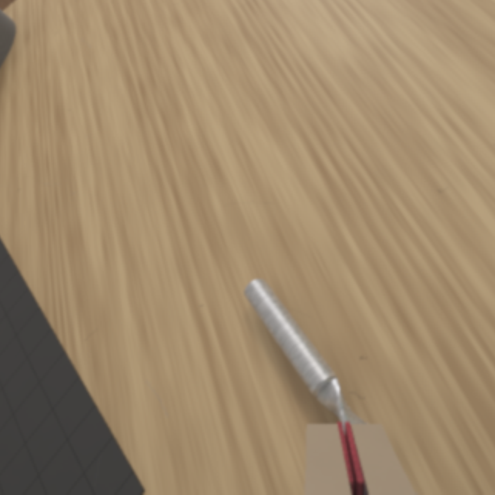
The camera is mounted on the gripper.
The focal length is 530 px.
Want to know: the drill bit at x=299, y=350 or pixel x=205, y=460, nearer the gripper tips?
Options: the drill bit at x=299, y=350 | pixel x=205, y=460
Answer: the drill bit at x=299, y=350
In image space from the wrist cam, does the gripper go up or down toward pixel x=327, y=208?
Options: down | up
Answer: up
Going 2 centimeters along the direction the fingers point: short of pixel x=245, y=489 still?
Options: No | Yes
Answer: Yes
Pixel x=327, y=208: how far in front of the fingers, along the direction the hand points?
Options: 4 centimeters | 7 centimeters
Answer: 7 centimeters
